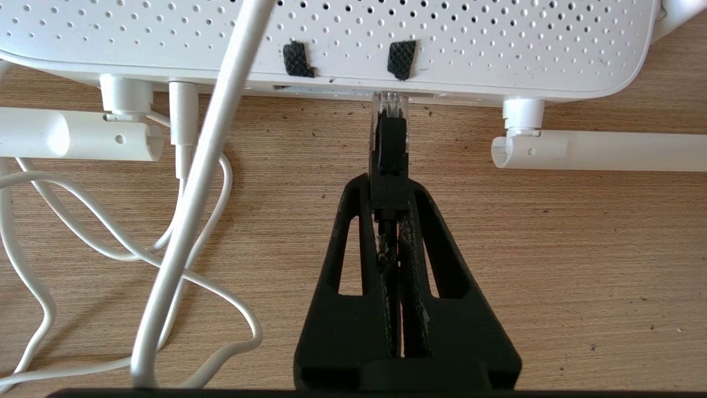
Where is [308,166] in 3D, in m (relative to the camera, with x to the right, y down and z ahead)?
(-0.021, -0.014, 0.145)

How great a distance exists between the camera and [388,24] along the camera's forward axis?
10.5cm

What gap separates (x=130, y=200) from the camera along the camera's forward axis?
138 millimetres

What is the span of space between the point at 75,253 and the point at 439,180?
0.497 ft

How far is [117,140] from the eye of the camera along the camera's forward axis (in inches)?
4.25

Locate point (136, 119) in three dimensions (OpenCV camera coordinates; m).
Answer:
(-0.070, -0.026, 0.111)

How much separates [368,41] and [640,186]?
15.2 centimetres

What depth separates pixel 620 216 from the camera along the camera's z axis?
16.9 centimetres

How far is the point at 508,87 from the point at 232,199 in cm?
11.0

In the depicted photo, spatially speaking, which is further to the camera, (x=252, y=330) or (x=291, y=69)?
(x=252, y=330)

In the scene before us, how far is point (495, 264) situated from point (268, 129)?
0.117 meters

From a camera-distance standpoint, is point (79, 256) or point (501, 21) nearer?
point (501, 21)

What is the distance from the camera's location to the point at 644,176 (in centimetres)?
16.8

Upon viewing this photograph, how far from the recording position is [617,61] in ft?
0.388

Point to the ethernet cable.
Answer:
(390, 144)

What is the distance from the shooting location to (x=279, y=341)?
6.08 inches

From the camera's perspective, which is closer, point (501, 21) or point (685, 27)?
point (501, 21)

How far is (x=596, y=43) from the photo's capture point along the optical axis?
11.6 cm
